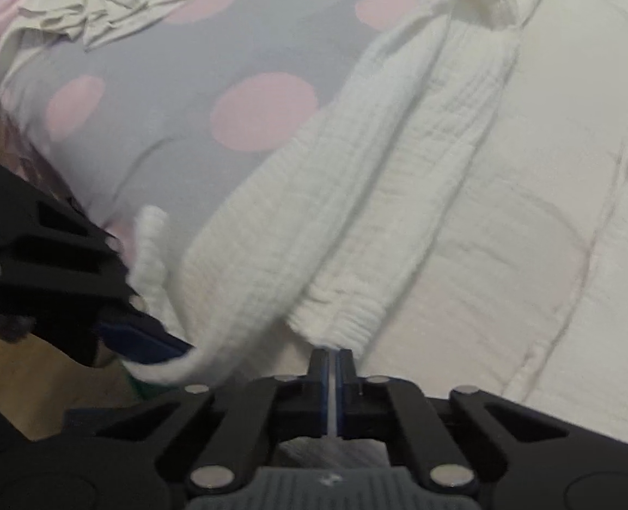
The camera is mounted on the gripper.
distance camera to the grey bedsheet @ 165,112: 27 cm
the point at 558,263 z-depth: 19 cm
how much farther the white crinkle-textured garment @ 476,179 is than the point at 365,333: 4 cm
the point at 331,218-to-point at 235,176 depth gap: 5 cm
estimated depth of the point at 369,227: 20 cm
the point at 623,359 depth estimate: 15 cm
